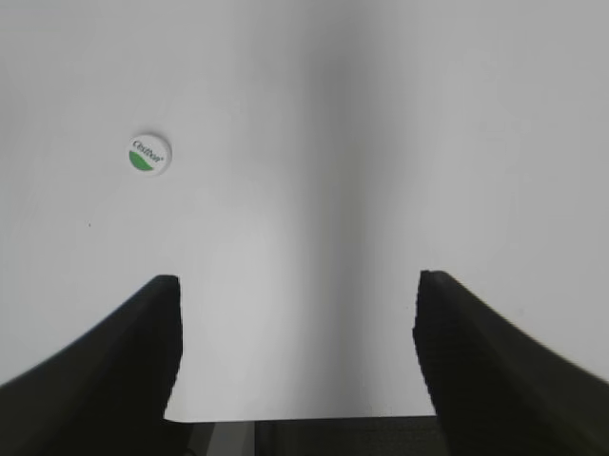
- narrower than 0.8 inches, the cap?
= Nope.
